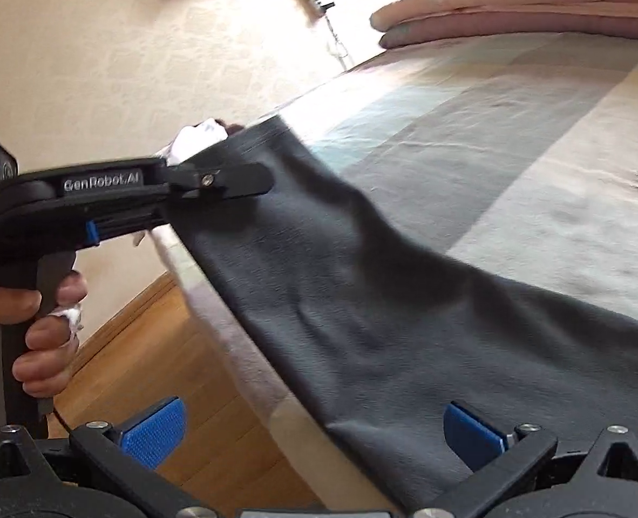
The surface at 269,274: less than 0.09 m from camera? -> No.
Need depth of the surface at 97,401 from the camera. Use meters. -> It's roughly 1.302 m from the lens.
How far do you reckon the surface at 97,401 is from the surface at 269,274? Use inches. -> About 57.0 in, straight-line.
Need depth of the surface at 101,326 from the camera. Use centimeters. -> 156.2 cm.
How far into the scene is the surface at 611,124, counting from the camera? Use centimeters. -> 33.3 cm or so.
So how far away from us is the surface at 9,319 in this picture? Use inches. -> Estimated at 6.1 in.
